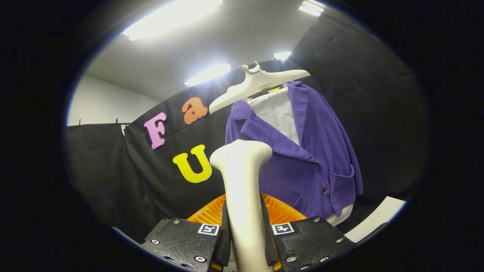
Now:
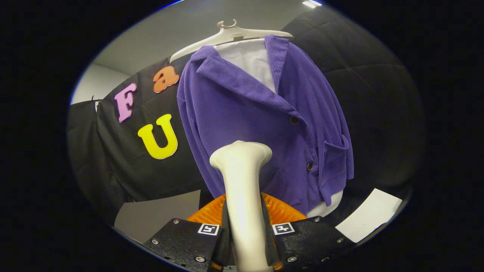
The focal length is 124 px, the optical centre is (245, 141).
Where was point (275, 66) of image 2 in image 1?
[299, 122]
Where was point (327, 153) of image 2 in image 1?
[337, 181]
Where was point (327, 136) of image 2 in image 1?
[337, 168]
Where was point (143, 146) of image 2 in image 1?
[178, 171]
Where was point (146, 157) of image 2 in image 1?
[181, 180]
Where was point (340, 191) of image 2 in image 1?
[350, 204]
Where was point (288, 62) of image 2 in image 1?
[309, 114]
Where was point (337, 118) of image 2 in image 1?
[345, 153]
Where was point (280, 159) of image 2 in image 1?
[302, 187]
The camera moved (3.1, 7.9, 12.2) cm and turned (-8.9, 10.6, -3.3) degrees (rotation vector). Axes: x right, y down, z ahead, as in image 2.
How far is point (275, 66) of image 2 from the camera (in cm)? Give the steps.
Match in image 1: (299, 122)
Lens distortion: too large to triangulate
Depth by eye ≈ 21.7 cm
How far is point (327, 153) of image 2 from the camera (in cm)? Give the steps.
Match in image 1: (337, 181)
Lens distortion: too large to triangulate
Depth by eye ≈ 24.5 cm
